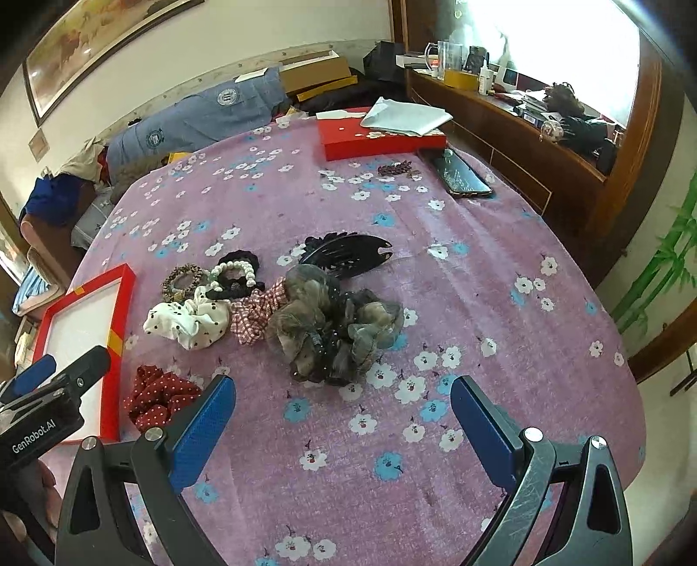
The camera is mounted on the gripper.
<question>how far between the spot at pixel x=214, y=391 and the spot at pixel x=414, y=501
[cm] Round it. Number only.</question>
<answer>17</answer>
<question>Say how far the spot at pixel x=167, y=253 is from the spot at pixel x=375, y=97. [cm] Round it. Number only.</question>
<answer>126</answer>
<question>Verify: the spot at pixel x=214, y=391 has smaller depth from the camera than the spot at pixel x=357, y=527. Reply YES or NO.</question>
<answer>YES</answer>
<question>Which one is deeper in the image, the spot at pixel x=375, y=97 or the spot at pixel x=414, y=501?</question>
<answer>spot at pixel x=375, y=97</answer>
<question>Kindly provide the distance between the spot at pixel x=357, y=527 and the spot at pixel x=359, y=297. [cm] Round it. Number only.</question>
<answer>19</answer>
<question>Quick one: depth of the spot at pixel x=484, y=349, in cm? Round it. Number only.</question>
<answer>22</answer>
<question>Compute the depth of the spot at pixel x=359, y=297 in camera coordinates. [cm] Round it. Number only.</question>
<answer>23</answer>
